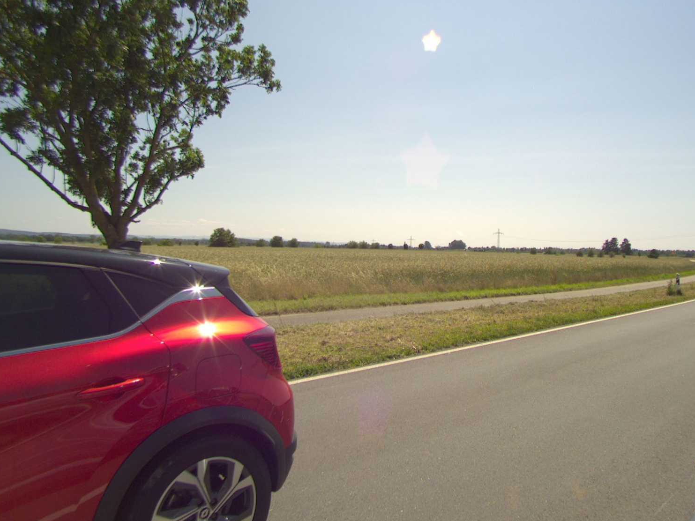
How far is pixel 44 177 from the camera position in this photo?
40.2 feet

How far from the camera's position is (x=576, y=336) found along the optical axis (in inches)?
355

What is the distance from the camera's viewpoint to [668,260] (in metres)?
50.2

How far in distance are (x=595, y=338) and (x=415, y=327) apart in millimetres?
3695

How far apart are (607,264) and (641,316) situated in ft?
78.6

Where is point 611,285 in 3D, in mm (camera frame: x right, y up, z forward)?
(16353, -1472, 28204)

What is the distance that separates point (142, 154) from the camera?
1376 centimetres

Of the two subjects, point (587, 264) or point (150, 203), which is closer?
point (150, 203)

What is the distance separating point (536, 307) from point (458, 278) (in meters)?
7.91

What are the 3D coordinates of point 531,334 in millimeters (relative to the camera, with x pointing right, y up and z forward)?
(3708, -1442, 9261)

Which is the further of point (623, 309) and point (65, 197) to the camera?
point (623, 309)

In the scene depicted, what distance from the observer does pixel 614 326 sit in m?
10.4

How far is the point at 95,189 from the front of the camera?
12000 millimetres

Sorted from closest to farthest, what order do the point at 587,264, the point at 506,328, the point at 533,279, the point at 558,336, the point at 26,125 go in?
the point at 558,336 < the point at 506,328 < the point at 26,125 < the point at 533,279 < the point at 587,264

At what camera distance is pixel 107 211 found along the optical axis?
1293cm

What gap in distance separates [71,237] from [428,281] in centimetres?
1913

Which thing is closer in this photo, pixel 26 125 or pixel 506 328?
pixel 506 328

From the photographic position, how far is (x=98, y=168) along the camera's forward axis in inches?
455

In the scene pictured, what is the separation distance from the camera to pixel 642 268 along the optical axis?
126ft

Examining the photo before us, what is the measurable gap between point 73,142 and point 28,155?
4.73ft

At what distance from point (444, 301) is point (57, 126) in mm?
13355

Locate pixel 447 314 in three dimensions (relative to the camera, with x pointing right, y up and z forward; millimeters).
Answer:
(2758, -1417, 12641)

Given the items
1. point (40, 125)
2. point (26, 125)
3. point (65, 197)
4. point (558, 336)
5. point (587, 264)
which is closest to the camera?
point (558, 336)
